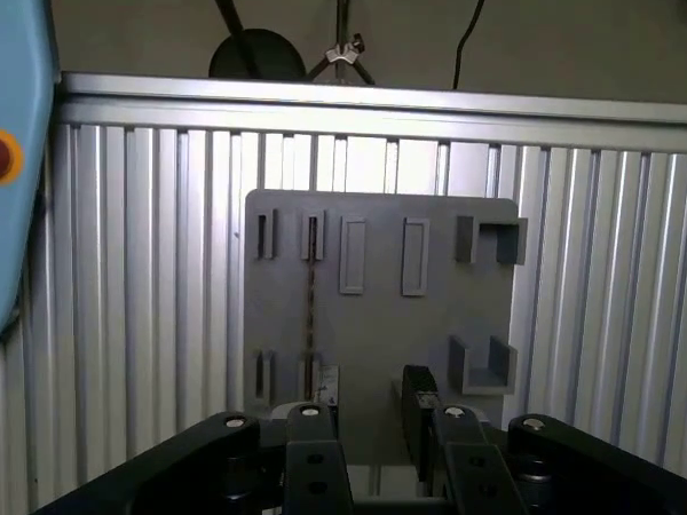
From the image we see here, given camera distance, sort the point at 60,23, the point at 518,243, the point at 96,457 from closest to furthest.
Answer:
the point at 518,243
the point at 96,457
the point at 60,23

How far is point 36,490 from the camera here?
35.8cm

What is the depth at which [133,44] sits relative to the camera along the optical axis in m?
1.086

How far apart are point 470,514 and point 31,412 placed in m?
0.399

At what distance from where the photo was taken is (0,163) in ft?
0.939

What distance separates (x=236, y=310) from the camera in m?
0.352

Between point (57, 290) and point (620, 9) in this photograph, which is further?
point (620, 9)

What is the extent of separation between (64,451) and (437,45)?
43.51 inches

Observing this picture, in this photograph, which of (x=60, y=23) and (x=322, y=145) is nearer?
(x=322, y=145)

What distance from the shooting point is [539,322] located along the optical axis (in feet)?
1.181

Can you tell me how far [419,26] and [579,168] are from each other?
893mm

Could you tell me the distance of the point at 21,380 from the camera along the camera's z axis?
1.143 ft

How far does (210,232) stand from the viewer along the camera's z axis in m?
0.346

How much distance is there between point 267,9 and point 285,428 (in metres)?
1.184

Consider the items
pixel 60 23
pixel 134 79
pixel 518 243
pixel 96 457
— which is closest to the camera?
pixel 518 243

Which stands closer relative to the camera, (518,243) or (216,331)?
(518,243)

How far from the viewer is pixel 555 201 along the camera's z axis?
0.353m

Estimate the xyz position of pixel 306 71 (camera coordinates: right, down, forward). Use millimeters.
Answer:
(-91, -453, 1108)

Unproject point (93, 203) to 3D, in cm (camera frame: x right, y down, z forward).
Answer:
(-19.0, -4.1, 34.0)

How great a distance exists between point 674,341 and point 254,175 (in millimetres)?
361

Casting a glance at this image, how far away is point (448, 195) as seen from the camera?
34.8 cm

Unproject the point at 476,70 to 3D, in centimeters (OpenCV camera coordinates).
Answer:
(32.7, -45.9, 111.9)

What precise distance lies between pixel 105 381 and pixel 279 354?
0.142 meters
